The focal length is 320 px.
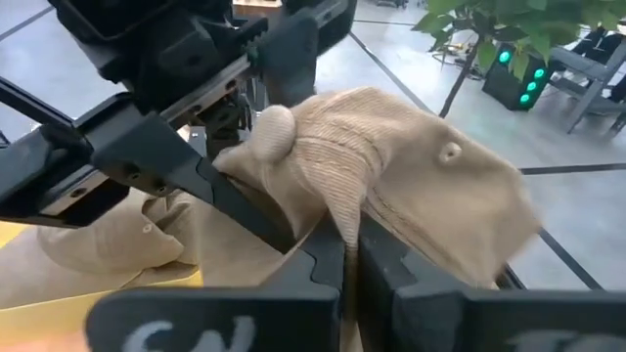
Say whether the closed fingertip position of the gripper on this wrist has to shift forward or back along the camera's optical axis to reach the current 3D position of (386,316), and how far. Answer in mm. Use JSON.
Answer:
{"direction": "back", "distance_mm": 46}

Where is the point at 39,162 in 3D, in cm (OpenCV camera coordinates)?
(-10.4, -0.4, 12.1)

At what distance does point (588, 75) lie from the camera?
2.401 m

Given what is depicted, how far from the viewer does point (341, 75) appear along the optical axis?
3109 millimetres

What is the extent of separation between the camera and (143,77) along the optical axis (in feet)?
0.423

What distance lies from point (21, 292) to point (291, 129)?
1.170ft

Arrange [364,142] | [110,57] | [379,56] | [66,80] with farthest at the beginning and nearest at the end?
[379,56], [66,80], [110,57], [364,142]

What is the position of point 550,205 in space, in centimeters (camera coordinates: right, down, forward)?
(146.6, 19.5, 193.3)

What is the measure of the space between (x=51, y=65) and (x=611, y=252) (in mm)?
4002

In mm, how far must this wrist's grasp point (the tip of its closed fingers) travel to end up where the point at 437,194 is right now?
39

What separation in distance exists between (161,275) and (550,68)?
3.266 metres

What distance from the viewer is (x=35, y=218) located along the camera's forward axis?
5.10 inches

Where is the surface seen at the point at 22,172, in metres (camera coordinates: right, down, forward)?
(-0.108, -0.001, 0.118)

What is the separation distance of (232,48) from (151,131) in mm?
55

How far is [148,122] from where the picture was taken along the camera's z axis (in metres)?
0.123

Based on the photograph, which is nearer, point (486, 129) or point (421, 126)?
point (421, 126)

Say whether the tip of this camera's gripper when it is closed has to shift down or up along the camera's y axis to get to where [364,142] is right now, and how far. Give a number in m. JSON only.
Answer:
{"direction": "up", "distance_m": 0.028}

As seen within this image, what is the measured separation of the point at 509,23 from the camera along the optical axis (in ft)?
0.962

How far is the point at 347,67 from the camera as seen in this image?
3.287 meters

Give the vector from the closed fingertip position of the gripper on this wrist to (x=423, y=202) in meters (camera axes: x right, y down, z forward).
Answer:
(0.030, -0.008, 0.006)

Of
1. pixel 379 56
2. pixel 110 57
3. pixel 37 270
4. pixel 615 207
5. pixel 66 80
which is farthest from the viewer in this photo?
pixel 379 56

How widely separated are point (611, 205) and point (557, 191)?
12.39 inches

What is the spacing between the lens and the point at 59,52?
273.7 centimetres

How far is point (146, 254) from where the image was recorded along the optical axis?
12.39 inches

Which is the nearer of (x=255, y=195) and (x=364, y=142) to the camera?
(x=364, y=142)

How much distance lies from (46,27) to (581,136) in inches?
202.08

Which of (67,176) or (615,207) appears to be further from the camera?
(615,207)
